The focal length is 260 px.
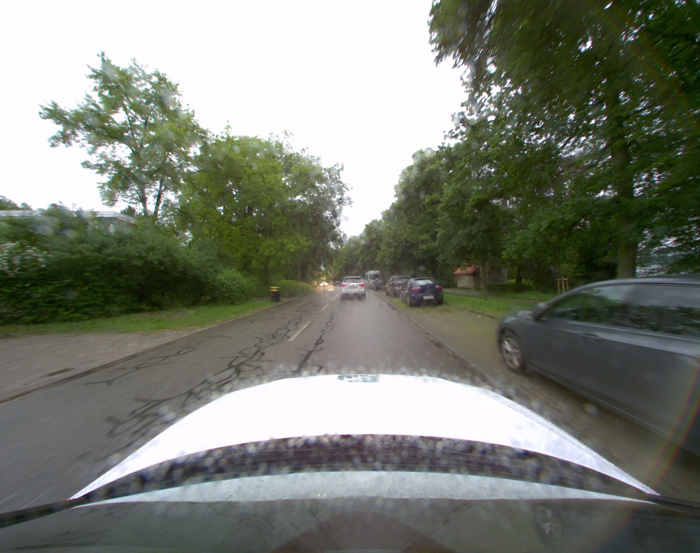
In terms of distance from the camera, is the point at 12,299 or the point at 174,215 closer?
the point at 12,299

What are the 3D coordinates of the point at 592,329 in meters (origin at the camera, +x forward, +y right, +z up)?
(2.59, 2.34, -0.53)

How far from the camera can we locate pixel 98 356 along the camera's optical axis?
5749 millimetres

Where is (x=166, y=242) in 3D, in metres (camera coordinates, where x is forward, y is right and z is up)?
(11.93, -8.57, 1.46)

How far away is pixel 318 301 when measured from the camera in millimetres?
17750

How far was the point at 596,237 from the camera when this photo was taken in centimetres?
1398

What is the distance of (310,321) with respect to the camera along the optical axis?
884 centimetres

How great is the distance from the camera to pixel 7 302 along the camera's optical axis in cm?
805

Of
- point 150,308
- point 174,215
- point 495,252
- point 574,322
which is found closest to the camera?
point 574,322

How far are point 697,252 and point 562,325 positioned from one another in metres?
15.4

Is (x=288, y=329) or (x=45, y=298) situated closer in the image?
(x=288, y=329)

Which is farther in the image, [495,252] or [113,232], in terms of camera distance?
[495,252]

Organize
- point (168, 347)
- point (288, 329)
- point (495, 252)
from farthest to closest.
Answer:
point (495, 252) > point (288, 329) > point (168, 347)

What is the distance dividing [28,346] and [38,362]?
6.17ft

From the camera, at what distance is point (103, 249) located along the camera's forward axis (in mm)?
9565

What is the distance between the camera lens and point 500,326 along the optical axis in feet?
14.3

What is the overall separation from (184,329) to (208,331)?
99cm

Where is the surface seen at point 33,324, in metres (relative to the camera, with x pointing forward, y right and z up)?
(8.28, -10.17, -1.55)

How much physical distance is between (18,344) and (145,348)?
3094 mm

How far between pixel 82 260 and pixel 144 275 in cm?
218

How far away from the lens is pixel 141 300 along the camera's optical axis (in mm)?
12176

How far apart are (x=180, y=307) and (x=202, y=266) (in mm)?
2153

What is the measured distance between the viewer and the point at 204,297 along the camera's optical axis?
16152 millimetres
